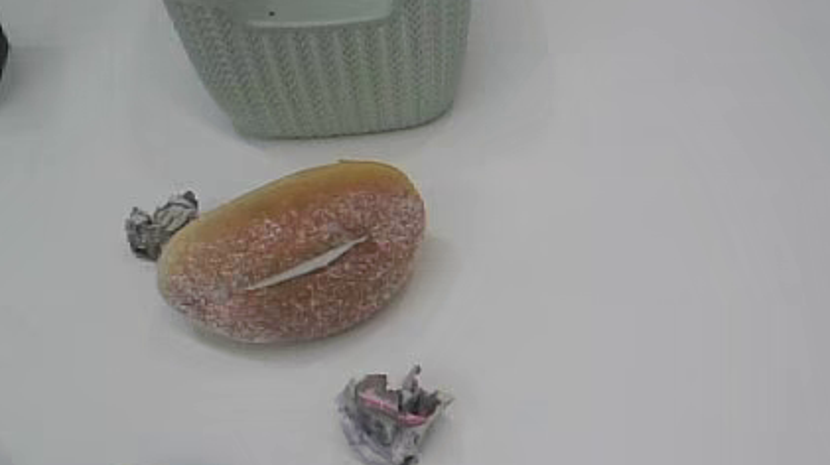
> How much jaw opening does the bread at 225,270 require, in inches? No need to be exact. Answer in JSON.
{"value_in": 3}
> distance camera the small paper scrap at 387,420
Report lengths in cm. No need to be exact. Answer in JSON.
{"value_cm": 37}
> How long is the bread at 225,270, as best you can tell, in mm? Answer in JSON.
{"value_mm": 110}
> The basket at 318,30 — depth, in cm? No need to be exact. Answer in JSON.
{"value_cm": 45}
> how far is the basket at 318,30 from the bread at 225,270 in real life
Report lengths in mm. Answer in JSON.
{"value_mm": 133}
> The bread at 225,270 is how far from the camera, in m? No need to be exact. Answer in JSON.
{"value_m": 0.39}
